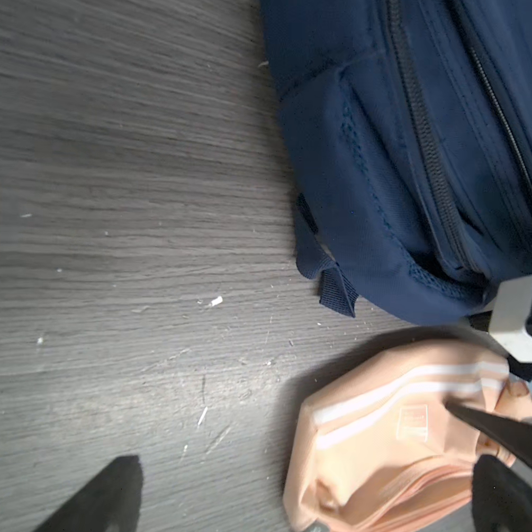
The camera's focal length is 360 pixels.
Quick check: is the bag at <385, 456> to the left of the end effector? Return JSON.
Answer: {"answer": false}
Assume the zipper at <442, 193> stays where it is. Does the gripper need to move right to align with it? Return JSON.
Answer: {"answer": true}
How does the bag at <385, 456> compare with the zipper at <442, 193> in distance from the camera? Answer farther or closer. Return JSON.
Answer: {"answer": "farther"}
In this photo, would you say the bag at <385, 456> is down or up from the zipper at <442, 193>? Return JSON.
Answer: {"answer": "down"}
